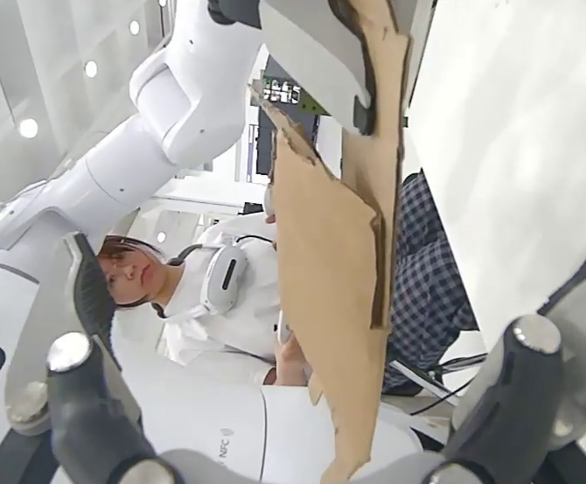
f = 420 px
The spot at (355, 300) is how far from the camera? Use centimeters. Leave out the unit.
=> 13.1
How far is the spot at (476, 5) from the spot at (355, 300)? Use centimeters. Leave out the unit.
=> 44.7
For this image, determine the depth of the spot at (509, 100). Use centimeters. Leave out the unit.
=> 35.2
